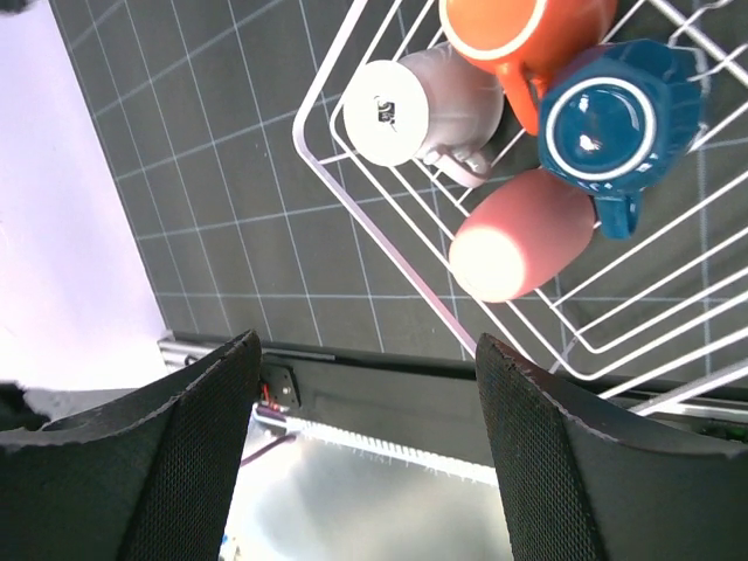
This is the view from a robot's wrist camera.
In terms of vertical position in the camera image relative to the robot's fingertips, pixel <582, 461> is further down.
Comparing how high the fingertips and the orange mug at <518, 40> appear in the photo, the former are lower.
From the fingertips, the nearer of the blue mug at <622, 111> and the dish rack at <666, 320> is the blue mug.
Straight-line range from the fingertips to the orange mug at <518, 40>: 6.9 inches.
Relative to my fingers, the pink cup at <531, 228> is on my right.
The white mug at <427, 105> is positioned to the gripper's right.
